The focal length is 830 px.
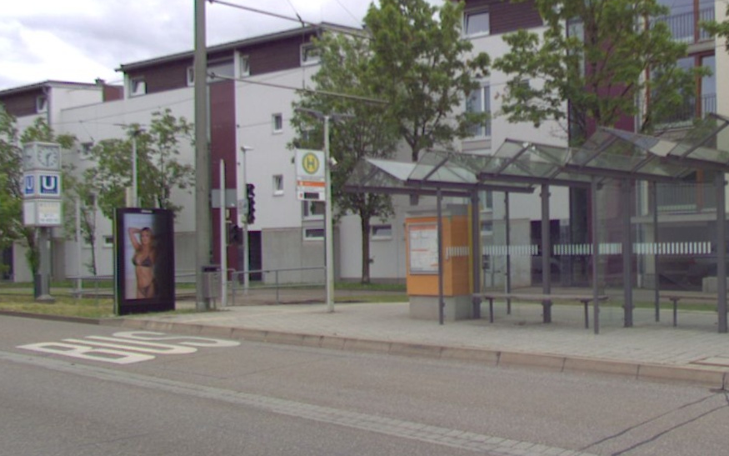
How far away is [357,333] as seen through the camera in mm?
13237

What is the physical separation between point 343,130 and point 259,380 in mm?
21322

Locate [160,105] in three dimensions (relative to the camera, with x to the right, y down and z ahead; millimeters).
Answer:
(-10018, -5941, 43186)

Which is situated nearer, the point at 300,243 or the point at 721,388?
the point at 721,388

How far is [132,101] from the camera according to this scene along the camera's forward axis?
4464cm

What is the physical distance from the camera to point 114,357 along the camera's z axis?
13316 millimetres

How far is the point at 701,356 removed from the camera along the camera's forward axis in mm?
9262

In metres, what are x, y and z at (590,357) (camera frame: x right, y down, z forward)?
(2.66, 1.48, 9.54)

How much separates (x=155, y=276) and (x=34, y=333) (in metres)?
3.25

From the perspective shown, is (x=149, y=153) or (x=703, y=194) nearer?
(x=703, y=194)

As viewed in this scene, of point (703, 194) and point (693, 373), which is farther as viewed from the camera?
point (703, 194)

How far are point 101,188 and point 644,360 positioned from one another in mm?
33770

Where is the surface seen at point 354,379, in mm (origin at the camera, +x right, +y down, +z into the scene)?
(-98, 1766, 9984)

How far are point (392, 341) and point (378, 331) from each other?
1.36 m

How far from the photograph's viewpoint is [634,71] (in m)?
19.1

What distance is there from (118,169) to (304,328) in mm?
25369

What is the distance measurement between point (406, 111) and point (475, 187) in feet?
35.4

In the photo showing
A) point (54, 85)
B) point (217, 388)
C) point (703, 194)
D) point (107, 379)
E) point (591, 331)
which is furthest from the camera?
point (54, 85)

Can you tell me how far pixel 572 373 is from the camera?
30.7 feet

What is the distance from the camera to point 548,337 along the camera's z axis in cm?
1166

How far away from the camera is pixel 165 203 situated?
3964cm

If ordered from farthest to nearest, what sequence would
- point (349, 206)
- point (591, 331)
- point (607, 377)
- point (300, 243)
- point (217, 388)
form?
point (300, 243) → point (349, 206) → point (591, 331) → point (217, 388) → point (607, 377)

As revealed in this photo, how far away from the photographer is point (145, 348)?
46.2ft
